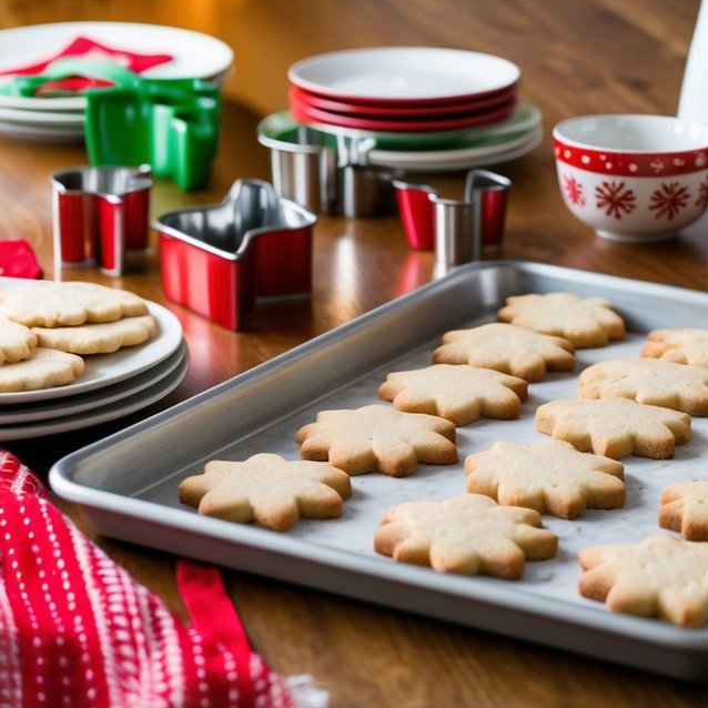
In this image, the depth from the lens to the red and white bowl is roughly 180 cm.
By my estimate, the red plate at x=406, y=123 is 197 cm from the camera.
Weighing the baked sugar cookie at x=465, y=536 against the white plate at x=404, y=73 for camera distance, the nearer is the baked sugar cookie.
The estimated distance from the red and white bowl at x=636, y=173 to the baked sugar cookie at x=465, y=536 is 46 cm.
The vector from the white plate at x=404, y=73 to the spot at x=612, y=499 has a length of 72 cm.
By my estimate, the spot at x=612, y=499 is 143 cm from the camera.
